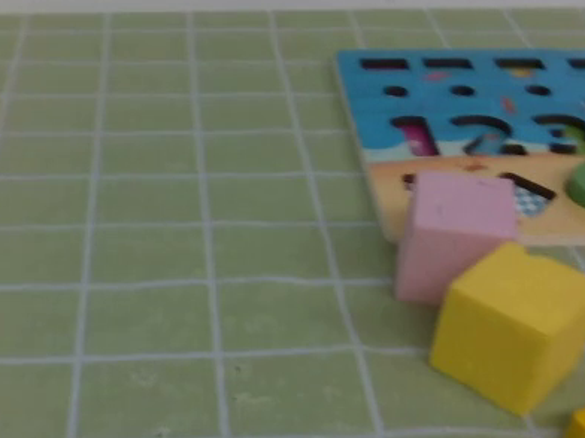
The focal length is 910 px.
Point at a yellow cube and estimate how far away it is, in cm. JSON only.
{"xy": [520, 313], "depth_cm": 28.3}
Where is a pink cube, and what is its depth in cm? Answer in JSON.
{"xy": [463, 216], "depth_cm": 32.3}
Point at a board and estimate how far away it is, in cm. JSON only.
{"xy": [520, 115], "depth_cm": 45.5}
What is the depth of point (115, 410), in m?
0.30
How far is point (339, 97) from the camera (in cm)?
48.4
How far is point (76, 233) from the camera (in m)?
0.38
